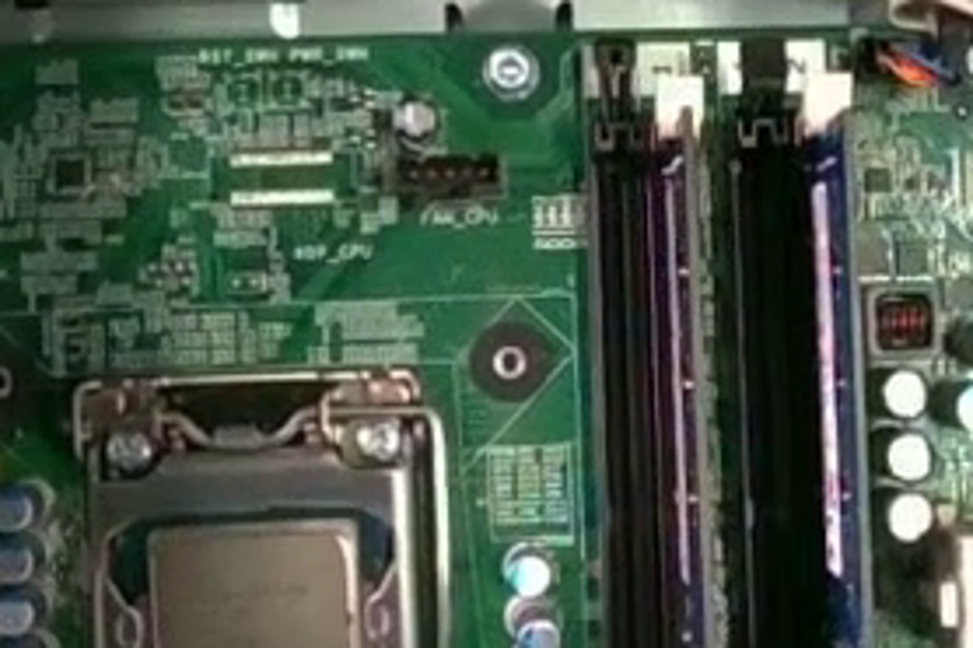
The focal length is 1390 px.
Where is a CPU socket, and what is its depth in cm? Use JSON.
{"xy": [257, 551], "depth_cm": 19.9}
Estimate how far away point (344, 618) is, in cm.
20.0
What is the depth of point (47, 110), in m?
0.205
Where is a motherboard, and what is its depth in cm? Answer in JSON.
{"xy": [187, 530], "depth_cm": 19.9}
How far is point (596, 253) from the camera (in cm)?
20.8
